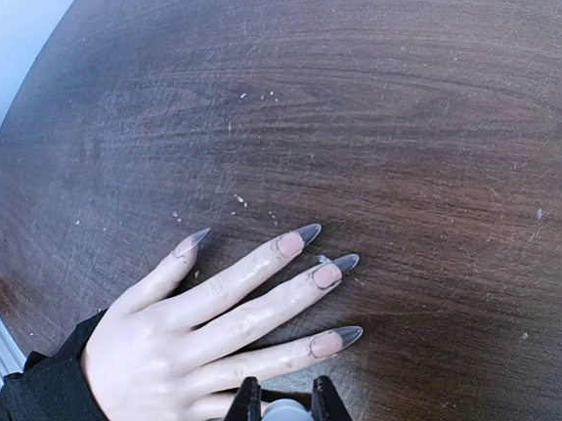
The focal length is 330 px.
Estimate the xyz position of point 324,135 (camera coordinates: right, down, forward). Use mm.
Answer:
(24, -41, 179)

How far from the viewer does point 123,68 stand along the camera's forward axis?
30.5 cm

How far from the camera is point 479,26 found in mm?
157

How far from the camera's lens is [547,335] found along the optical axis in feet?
0.34

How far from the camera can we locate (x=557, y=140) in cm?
12.3

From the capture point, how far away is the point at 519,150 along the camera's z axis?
0.431 ft

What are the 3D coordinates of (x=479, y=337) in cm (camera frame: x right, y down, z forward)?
(8.5, 5.4, 11.8)

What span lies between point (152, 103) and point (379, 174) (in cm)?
19.9

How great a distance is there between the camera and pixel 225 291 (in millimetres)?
148

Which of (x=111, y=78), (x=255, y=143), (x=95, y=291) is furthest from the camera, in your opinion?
(x=111, y=78)

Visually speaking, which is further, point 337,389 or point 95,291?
point 95,291

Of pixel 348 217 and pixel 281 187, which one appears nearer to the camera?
pixel 348 217

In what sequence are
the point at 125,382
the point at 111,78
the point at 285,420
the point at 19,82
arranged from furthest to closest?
the point at 19,82, the point at 111,78, the point at 125,382, the point at 285,420

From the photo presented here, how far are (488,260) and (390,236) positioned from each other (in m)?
0.05

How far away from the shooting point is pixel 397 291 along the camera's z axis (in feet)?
0.46

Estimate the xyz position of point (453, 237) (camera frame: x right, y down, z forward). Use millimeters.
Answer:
(77, 12, 135)

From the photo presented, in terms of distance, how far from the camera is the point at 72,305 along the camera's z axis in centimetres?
22.9

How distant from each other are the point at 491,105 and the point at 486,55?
0.04m

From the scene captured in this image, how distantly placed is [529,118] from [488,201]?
2.10 inches

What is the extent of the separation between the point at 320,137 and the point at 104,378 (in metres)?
0.18

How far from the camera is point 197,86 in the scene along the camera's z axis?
0.24 metres

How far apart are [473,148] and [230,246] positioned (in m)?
0.14

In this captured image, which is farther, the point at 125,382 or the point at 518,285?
the point at 125,382
